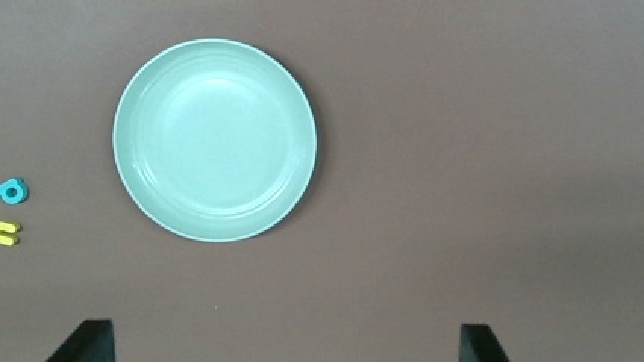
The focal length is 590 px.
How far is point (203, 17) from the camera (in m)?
0.579
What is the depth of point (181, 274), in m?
0.609
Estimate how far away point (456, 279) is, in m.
0.601
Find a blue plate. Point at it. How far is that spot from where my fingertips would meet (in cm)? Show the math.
Where the fingertips would meet: at (292, 336), depth ≈ 16.4 cm
Blue plate: at (214, 135), depth ≈ 58.6 cm
Ahead = object depth − fingertip depth = 58.6 − 16.4 = 42.2 cm
Right of the fingertips ≈ -10.6 cm
Down from the fingertips ≈ -4.8 cm
Straight-line distance = √(ahead² + right² + down²) = √(42.2² + (-10.6)² + (-4.8)²) = 43.8 cm
